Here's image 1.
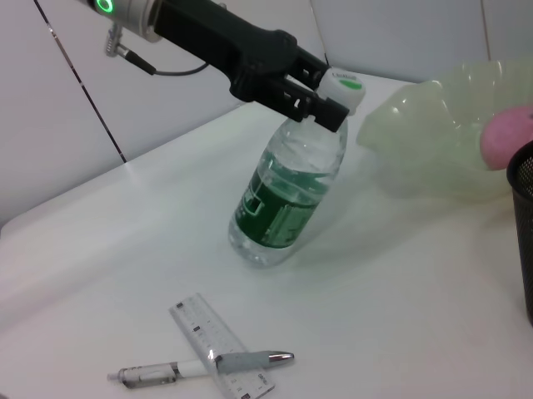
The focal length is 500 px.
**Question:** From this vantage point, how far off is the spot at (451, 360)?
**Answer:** 30.8 centimeters.

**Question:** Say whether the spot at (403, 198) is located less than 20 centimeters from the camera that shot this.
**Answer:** No.

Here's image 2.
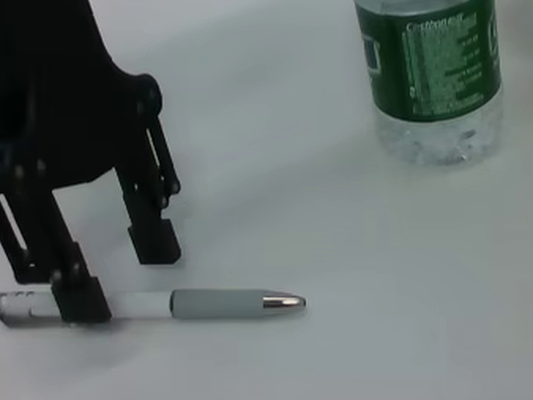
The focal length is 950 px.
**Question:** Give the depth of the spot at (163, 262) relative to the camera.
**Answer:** 41.7 centimeters.

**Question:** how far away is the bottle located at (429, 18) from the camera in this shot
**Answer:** 38.1 centimeters.

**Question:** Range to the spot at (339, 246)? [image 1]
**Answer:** 44.3 centimeters.

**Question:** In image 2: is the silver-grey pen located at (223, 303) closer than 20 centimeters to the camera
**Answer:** No.

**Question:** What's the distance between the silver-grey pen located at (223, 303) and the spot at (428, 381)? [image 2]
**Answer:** 9.1 centimeters.

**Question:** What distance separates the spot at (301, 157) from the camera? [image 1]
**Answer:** 37.0 centimeters.

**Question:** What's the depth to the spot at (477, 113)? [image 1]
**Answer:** 53.1 centimeters.

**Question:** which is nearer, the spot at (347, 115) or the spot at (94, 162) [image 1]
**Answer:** The spot at (347, 115).

